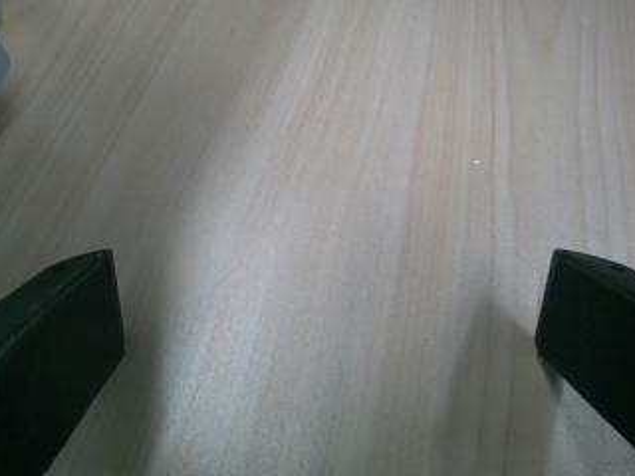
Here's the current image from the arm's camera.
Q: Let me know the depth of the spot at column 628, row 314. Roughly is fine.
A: 70 millimetres
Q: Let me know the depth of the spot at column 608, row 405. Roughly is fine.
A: 76 millimetres
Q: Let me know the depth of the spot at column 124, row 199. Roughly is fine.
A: 111 millimetres
